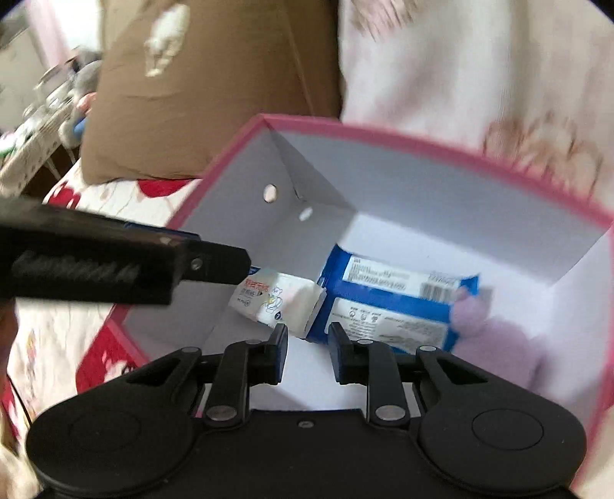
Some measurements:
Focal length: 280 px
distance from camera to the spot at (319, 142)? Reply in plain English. 21.4 centimeters from the camera.
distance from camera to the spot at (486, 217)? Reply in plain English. 18.4 centimeters from the camera.
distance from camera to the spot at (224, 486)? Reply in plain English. 3.6 centimeters from the camera.
